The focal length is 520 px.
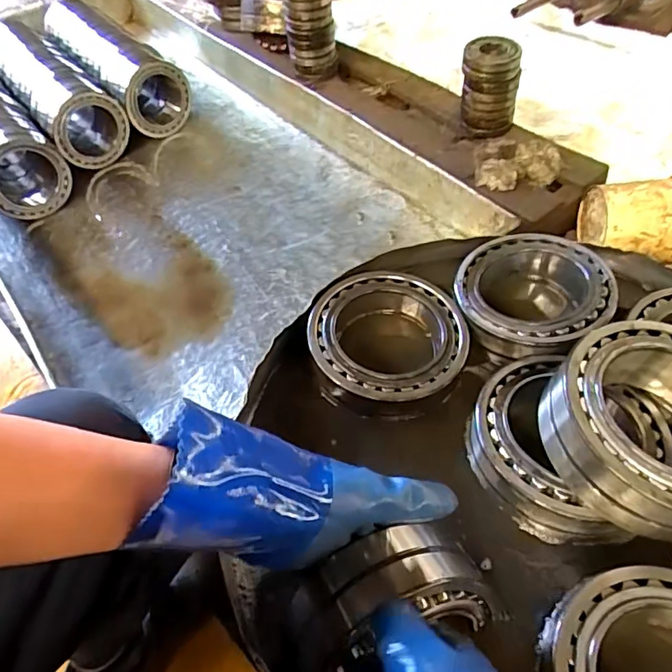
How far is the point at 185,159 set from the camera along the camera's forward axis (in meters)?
1.167

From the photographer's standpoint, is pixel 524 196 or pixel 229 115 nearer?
pixel 524 196

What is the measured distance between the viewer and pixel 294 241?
3.144 ft

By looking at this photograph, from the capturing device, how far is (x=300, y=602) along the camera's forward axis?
387 millimetres

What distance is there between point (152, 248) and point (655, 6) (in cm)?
160.4

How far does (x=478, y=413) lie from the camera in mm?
479

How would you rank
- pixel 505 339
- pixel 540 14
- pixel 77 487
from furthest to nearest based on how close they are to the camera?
pixel 540 14 > pixel 505 339 > pixel 77 487

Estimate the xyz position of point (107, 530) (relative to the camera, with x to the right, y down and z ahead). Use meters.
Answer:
(-0.139, 0.118, 0.314)

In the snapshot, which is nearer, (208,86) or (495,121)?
(495,121)

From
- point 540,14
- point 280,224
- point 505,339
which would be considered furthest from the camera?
point 540,14

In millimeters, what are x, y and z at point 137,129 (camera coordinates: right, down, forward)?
(-432, -449, 1122)

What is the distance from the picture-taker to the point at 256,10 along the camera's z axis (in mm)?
1195

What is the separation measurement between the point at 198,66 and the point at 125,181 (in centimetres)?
37.8

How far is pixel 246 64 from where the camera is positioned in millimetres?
1140

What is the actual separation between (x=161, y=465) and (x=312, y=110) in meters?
0.941

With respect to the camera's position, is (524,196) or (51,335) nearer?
(51,335)

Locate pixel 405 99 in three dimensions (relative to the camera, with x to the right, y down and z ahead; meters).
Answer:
(0.166, -0.568, 1.239)

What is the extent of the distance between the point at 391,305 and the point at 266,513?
0.324 meters

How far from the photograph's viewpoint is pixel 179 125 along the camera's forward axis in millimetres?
1153

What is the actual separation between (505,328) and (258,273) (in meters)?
0.520

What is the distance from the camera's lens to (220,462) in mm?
304

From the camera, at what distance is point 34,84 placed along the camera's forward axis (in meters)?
1.091

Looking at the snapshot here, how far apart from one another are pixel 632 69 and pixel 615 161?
1.574ft
